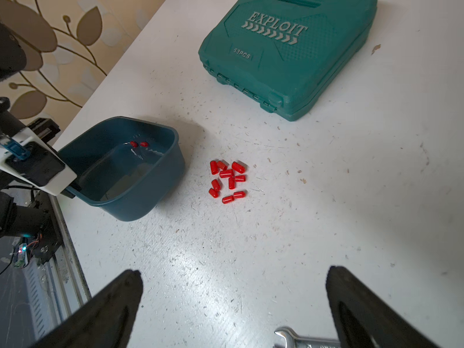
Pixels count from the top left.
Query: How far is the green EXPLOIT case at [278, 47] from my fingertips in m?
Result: The fingertips are 0.312m from the green EXPLOIT case at [278, 47].
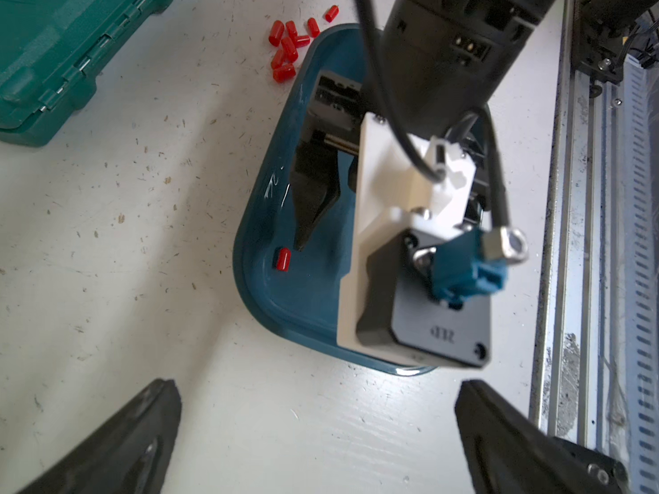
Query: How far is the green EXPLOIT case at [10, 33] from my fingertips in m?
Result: The fingertips are 0.287m from the green EXPLOIT case at [10, 33].
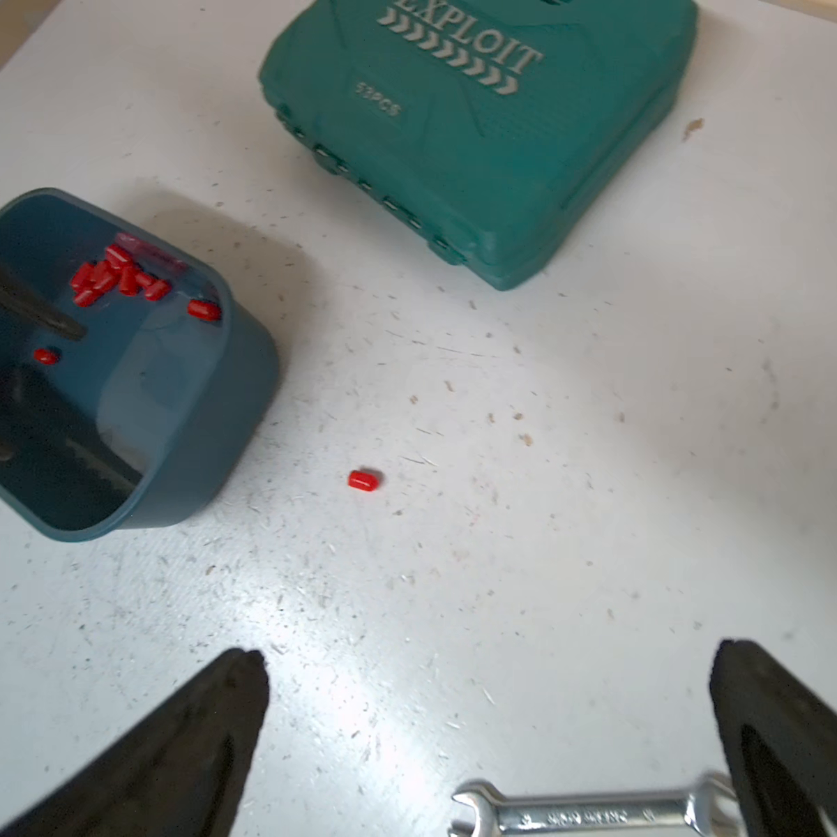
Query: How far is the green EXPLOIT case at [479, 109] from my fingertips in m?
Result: The fingertips are 0.286m from the green EXPLOIT case at [479, 109].
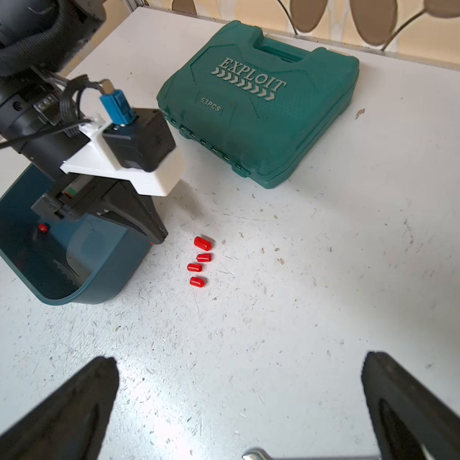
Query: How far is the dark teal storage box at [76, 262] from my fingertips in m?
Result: The fingertips are 0.366m from the dark teal storage box at [76, 262].
